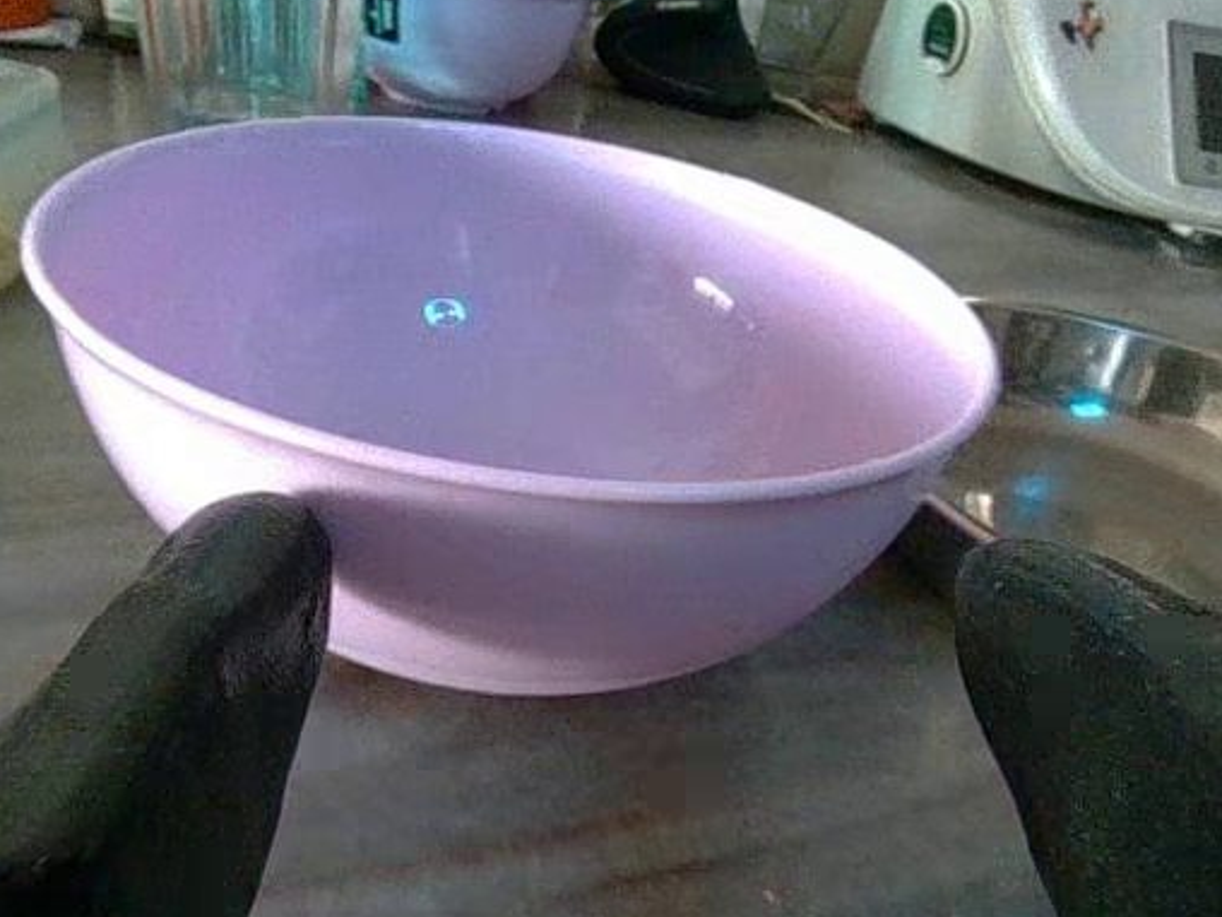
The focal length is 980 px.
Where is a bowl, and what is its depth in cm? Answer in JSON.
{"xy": [600, 403], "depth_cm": 19.5}
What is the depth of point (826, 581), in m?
0.120
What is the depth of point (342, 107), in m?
0.334
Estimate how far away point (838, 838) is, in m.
0.145
